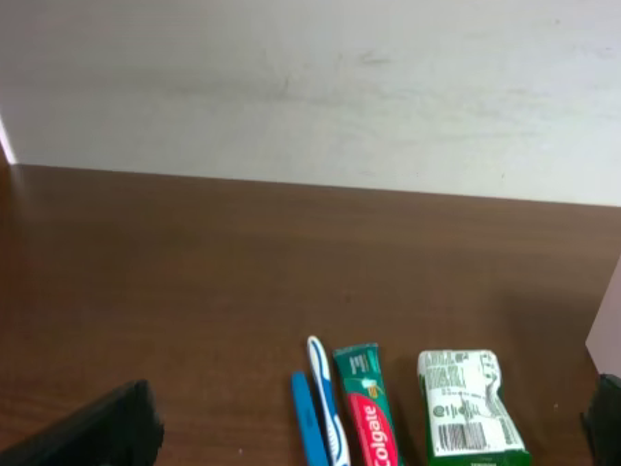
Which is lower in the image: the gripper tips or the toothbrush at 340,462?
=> the toothbrush at 340,462
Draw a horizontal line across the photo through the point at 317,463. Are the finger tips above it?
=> yes
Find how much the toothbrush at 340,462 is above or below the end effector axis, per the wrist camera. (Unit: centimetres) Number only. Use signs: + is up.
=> -15.0
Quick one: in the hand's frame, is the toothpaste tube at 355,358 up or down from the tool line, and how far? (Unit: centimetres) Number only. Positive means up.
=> -14.8
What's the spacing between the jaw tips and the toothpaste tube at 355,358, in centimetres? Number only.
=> 23.9
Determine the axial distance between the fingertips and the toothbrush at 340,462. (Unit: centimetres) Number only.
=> 10.0
